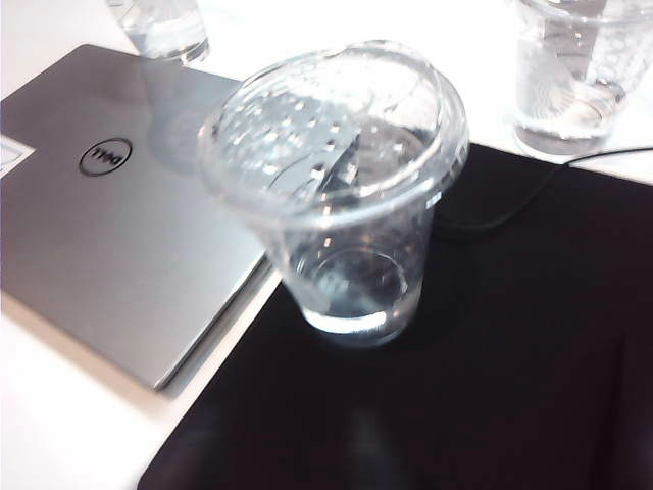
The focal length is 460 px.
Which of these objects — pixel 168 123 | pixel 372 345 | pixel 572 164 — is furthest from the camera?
pixel 168 123

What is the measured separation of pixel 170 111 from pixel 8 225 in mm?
139

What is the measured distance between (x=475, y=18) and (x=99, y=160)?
337 millimetres

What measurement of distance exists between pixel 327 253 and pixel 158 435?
0.472 feet

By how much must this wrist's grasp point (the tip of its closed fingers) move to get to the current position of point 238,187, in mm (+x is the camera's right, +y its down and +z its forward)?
(-21, -55, 53)

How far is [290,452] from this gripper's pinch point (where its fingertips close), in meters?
0.135

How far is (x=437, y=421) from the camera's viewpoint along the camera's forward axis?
8.45 inches

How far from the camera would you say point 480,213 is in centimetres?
28.1

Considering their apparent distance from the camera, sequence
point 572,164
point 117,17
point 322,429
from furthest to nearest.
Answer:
point 117,17 > point 572,164 > point 322,429

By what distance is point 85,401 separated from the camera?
250 mm

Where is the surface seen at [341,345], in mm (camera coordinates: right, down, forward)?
(5, 53, 243)

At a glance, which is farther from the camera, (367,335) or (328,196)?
(367,335)

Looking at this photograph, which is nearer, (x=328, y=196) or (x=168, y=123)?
(x=328, y=196)

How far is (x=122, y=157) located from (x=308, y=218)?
9.94 inches

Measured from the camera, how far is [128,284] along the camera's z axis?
0.892 feet

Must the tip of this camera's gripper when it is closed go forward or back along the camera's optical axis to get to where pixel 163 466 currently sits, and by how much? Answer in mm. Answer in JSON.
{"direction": "back", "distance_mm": 19}

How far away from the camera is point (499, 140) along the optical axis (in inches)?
12.64

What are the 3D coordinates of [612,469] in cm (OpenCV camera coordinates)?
(11.2, 9.0, 18.5)

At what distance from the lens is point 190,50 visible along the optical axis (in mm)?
430

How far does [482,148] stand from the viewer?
1.027 feet

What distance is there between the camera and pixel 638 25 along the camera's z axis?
218 millimetres

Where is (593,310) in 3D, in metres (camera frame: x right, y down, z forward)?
(0.131, 0.034, 0.235)

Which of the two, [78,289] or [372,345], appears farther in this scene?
[78,289]

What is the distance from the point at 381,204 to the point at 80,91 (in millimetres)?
373

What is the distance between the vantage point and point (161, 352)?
24.3 cm

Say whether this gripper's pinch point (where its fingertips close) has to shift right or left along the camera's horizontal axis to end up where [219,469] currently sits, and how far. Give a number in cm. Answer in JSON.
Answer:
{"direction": "left", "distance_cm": 4.3}

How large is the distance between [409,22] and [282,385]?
34.7cm
